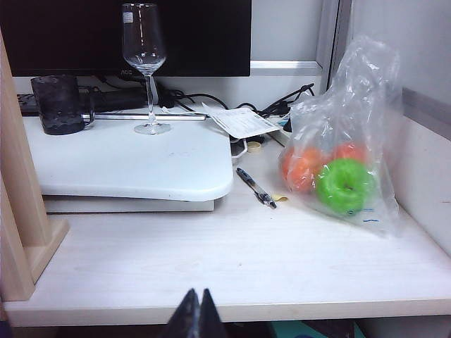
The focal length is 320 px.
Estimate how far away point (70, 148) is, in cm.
54.8
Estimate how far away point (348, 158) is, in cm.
45.5
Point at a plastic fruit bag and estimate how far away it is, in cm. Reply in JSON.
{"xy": [331, 161], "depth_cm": 46.5}
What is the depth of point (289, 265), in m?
0.379
